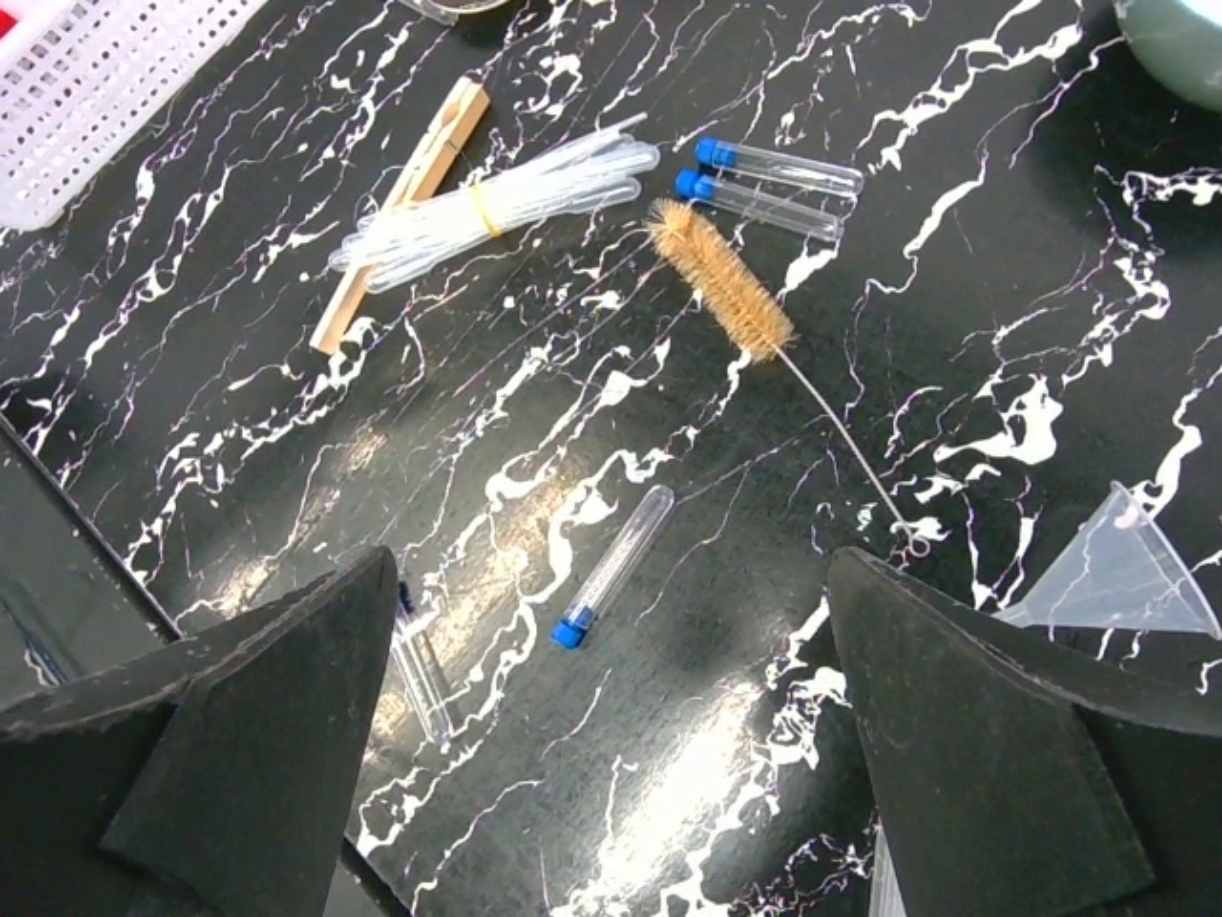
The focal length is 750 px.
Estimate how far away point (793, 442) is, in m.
0.35
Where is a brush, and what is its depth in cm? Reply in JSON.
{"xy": [753, 319], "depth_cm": 34.8}
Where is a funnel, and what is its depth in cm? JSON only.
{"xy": [1117, 577], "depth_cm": 30.2}
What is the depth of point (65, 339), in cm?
48.2
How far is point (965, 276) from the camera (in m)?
0.34
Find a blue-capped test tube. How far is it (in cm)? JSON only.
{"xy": [694, 186], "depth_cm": 37.9}
